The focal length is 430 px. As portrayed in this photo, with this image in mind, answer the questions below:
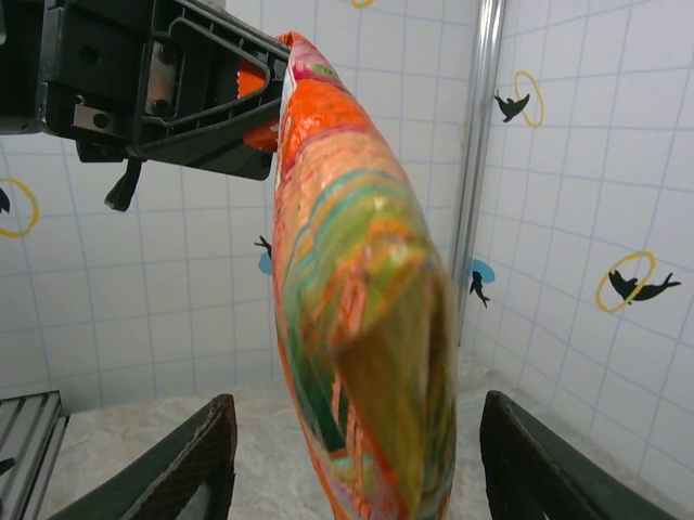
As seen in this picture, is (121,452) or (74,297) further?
(74,297)

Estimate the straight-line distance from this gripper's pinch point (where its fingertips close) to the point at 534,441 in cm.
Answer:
3.9

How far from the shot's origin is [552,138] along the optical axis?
67.5 centimetres

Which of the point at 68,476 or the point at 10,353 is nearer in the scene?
the point at 68,476

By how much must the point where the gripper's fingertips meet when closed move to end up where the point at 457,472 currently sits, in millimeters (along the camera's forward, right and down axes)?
(451, 135, 240)

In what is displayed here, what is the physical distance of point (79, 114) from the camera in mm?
167

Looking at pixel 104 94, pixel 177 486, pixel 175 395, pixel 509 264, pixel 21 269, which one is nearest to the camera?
pixel 177 486

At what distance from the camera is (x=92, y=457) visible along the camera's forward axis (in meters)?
0.537

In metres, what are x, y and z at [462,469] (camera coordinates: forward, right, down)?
(0.551, 0.146, 0.273)

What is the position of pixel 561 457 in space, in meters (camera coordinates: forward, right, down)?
(0.064, 0.032, 0.030)

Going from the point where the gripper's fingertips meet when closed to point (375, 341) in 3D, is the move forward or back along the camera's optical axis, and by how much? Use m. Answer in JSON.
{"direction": "back", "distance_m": 0.035}

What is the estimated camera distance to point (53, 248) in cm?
60.1

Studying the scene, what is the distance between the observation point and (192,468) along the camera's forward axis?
0.070m

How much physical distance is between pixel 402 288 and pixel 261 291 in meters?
0.710

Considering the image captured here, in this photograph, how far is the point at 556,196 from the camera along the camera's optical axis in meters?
0.677

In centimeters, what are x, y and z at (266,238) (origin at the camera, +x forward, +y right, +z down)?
(72.5, -14.5, -3.7)

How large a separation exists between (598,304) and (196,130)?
2.098 feet

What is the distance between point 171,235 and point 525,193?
594 millimetres

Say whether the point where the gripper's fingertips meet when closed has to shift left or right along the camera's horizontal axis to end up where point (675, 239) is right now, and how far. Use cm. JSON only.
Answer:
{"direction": "right", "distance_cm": 40.2}

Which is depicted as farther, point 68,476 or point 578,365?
point 578,365

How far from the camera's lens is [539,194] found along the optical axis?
70.8 cm

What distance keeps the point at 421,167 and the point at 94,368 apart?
659mm

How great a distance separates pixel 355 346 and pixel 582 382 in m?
0.718

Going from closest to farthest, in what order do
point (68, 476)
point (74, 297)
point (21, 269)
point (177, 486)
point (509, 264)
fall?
point (177, 486)
point (68, 476)
point (21, 269)
point (74, 297)
point (509, 264)

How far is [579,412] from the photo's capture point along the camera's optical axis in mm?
663

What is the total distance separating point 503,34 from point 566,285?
0.457 m

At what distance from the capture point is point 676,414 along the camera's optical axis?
53.5 centimetres
